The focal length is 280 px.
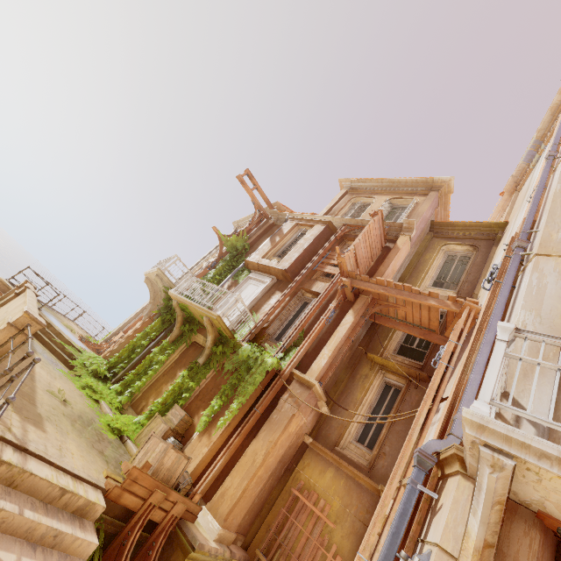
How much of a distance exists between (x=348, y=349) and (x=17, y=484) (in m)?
9.09

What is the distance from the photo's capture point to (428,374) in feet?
31.1

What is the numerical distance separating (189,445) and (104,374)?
5794 millimetres

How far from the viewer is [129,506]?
544 centimetres

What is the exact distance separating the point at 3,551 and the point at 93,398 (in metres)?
7.03

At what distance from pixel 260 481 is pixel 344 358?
4.81 meters

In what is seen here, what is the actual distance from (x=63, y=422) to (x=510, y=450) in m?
8.12

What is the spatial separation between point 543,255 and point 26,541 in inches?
355

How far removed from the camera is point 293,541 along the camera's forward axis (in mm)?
7375

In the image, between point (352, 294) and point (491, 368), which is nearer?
point (491, 368)

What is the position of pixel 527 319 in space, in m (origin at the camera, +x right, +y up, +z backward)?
(3.66, -0.58, -4.16)

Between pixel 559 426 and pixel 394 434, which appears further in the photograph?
pixel 394 434

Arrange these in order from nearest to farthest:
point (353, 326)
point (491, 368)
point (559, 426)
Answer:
1. point (559, 426)
2. point (491, 368)
3. point (353, 326)

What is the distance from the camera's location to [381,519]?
523 centimetres

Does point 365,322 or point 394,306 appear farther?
point 365,322

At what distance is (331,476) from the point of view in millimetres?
8156

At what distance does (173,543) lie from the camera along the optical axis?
237 inches

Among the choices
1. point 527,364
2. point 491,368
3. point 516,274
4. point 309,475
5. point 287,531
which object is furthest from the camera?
point 309,475

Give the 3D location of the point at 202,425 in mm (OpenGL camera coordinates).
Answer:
(-2465, -4610, -8914)

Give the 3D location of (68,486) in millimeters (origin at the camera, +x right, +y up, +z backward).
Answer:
(-3455, -3369, -4578)

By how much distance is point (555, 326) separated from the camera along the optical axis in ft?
12.9

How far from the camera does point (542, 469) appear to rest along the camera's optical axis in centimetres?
209

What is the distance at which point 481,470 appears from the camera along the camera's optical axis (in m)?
2.40
